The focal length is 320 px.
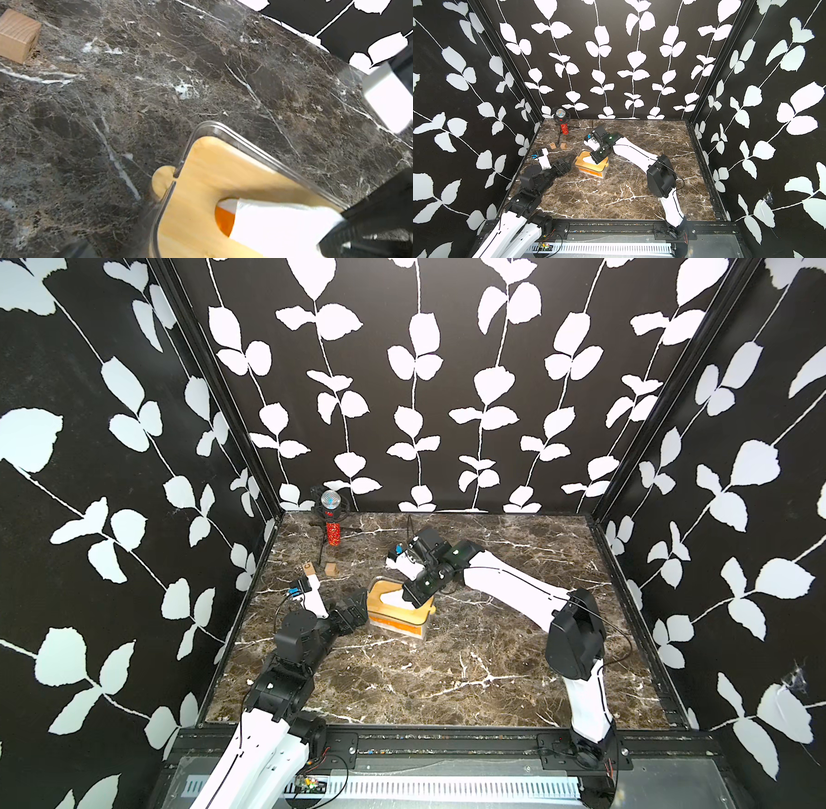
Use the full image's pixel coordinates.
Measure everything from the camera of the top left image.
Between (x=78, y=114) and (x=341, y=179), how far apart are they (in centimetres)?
37.2

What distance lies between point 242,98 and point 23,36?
26.7cm

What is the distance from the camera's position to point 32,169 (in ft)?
0.983

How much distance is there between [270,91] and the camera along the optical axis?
1.650ft

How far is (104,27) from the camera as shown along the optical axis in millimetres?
402

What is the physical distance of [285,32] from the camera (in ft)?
2.017

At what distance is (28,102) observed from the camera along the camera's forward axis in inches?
12.68

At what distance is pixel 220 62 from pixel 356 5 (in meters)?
0.347

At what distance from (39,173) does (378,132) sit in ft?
1.877

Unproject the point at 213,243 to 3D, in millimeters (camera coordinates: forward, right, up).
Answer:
(238, 7, -71)

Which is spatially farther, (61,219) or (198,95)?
(198,95)

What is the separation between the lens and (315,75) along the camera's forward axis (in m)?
0.594

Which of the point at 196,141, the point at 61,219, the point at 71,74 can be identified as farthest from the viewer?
the point at 71,74

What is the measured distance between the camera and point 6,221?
27.7cm

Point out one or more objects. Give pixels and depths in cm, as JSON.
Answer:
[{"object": "tissue paper", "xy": [283, 236], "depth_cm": 23.8}]

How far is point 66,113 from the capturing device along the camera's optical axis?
0.333 meters

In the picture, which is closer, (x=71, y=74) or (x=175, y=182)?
(x=175, y=182)

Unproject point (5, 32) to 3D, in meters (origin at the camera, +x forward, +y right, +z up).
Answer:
(0.307, -0.174, 0.083)
